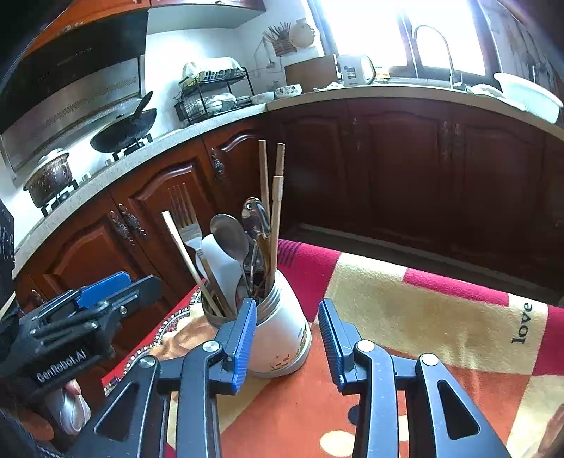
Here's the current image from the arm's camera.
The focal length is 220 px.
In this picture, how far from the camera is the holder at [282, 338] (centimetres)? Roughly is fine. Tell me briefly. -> Around 20 centimetres.
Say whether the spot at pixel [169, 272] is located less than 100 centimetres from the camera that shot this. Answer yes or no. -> Yes
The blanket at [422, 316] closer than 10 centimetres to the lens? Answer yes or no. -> No
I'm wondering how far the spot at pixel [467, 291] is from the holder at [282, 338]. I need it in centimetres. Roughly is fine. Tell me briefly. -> My estimate is 23 centimetres.
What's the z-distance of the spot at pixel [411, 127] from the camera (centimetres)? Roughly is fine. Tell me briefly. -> 60 centimetres.
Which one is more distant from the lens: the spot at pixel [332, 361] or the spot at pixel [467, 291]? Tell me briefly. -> The spot at pixel [467, 291] is further away.
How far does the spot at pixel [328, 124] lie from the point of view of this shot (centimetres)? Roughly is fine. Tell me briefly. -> The camera is 79 centimetres from the spot at pixel [328, 124].
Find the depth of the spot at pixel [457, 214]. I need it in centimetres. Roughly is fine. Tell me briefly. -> Somewhere near 67 centimetres.
